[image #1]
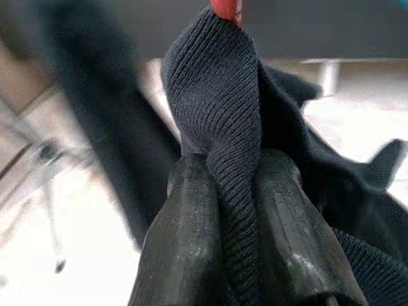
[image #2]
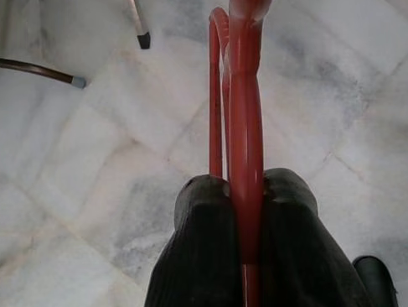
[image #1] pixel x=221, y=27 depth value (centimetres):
7
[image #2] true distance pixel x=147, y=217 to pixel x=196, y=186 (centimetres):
65
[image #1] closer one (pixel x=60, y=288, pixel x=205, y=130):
pixel x=205, y=130
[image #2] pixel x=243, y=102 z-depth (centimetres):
8
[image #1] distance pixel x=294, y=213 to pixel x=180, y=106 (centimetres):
4
